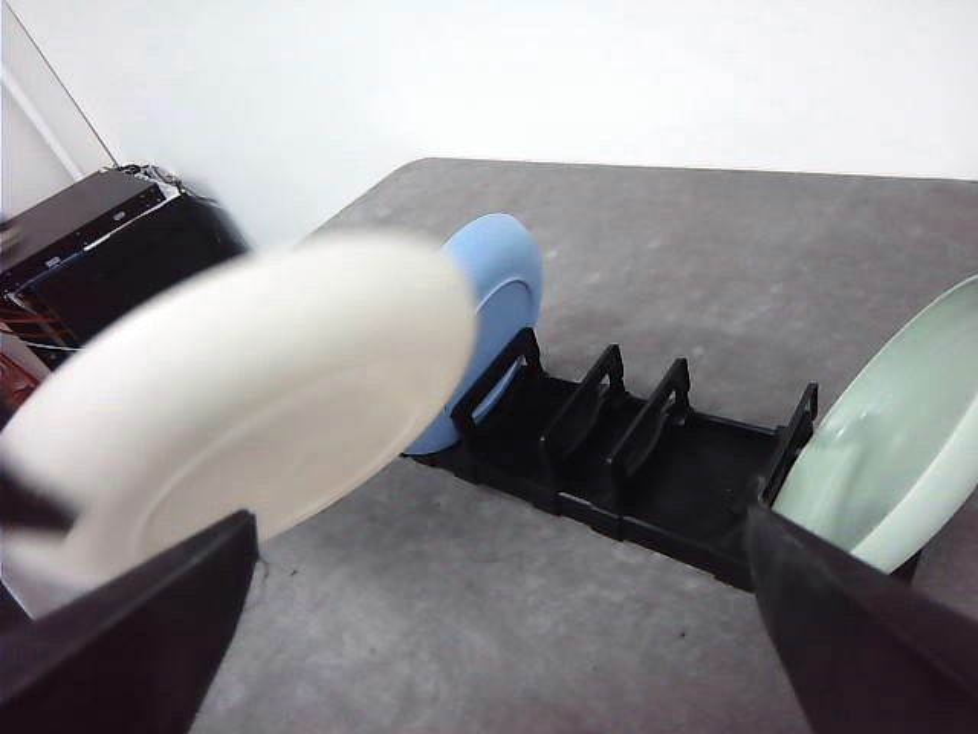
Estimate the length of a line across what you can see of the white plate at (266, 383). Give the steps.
True size ≈ 19.6 cm
Edge pixels: (54, 495), (468, 288)
Size in the image = √((468 − 54)² + (495 − 288)²) = 463 px
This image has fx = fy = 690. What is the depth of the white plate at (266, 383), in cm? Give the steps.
Depth = focal length × true size ÷ size in the image = 690 × 19.6 ÷ 463 = 29.2 cm
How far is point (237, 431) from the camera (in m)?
0.288
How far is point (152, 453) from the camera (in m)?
0.263
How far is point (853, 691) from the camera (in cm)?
8.4
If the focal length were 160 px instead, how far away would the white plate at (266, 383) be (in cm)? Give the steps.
Depth = focal length × true size ÷ size in the image = 160 × 19.6 ÷ 463 = 6.8 cm
